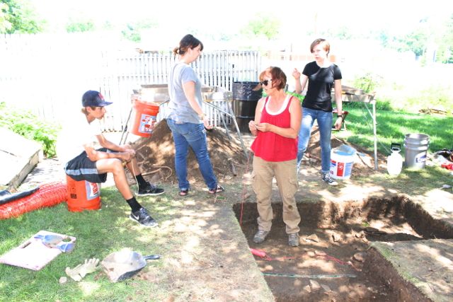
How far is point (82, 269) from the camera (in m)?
3.205
